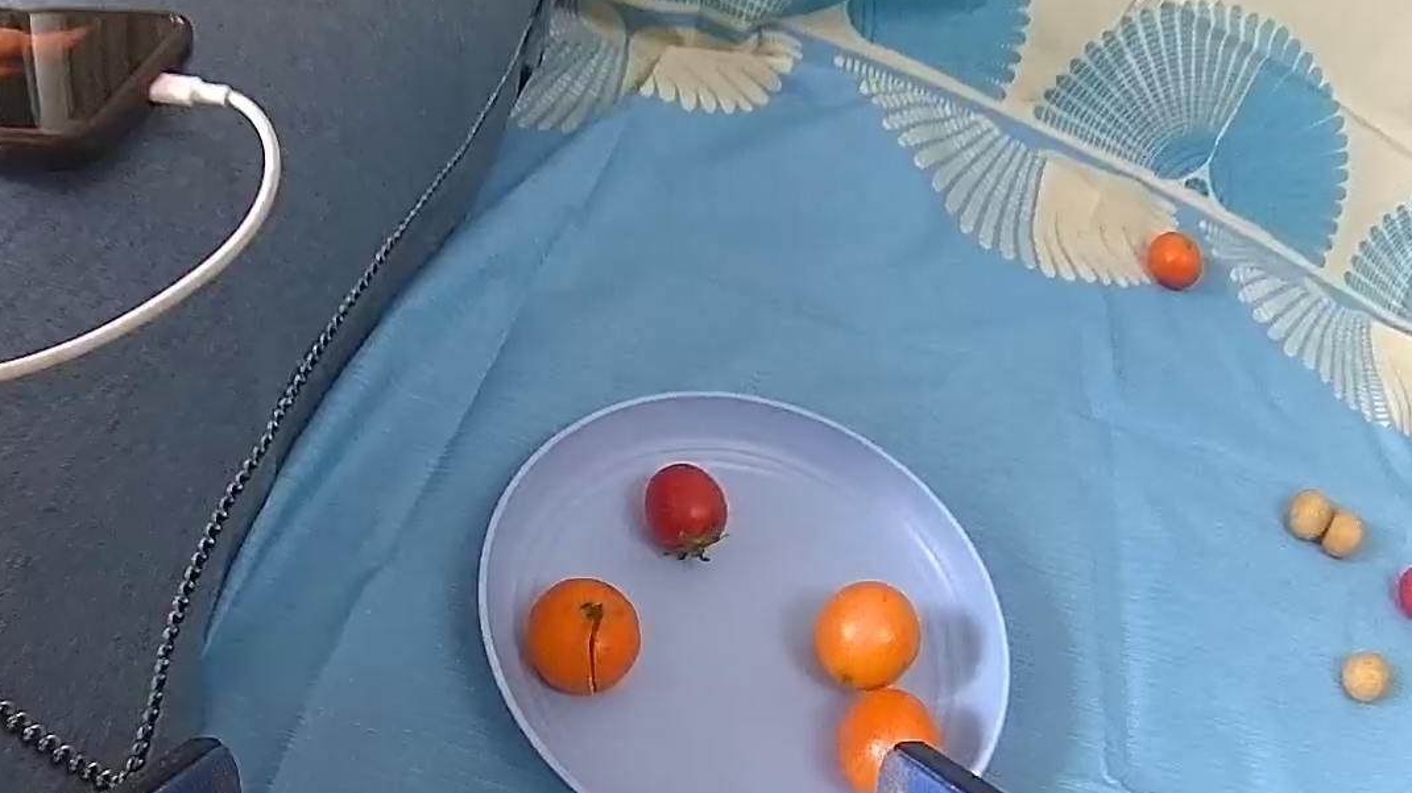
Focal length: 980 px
Determine whether the round orange @ <580, 628> is narrower than 2 centimeters. True or false? -> False.
How much is the width of the small red tomato @ <683, 503>? Report lengths in centimeters. -> 3.0 centimeters.
What distance separates the blue bedsheet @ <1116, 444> from the camera? Report lengths in centimeters. -> 43.5 centimeters.
The small red tomato @ <683, 503> — depth? Report lengths in centimeters. -> 35.0 centimeters.
Calculate the distance from the small red tomato @ <683, 503> to the blue bedsheet @ <1116, 444>. Report lengths in centimeters. -> 24.9 centimeters.
